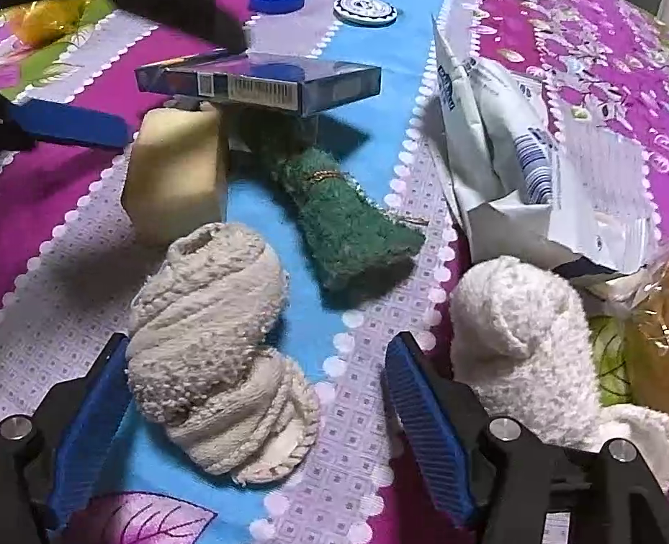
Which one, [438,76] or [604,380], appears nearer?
[604,380]

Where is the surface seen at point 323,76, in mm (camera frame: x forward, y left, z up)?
(144, 2, 68)

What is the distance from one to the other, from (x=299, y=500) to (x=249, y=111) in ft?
0.462

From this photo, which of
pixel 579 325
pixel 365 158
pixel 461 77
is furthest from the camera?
pixel 365 158

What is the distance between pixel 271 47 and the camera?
9.23 inches

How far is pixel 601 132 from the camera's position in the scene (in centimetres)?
20.9

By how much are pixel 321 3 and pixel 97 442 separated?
0.988 feet

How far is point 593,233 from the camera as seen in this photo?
0.409 ft

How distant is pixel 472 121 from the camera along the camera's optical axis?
16.1 cm

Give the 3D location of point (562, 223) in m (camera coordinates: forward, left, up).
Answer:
(0.118, -0.068, 0.013)

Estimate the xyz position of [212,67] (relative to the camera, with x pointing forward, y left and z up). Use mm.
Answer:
(162, 48, 83)

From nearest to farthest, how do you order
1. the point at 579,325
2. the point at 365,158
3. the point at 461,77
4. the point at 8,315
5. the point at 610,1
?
the point at 579,325
the point at 8,315
the point at 461,77
the point at 365,158
the point at 610,1

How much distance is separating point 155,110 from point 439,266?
124 millimetres

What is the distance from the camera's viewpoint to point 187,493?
0.109m

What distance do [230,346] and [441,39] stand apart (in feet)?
0.496

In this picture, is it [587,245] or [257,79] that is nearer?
[587,245]

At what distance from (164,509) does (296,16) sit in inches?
11.22

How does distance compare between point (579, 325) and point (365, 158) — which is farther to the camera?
point (365, 158)

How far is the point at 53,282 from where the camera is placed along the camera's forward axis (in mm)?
142

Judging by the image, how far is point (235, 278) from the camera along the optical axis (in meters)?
0.102

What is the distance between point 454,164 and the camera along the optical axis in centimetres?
17.7

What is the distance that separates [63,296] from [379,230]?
0.376 feet

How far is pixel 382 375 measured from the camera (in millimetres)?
134
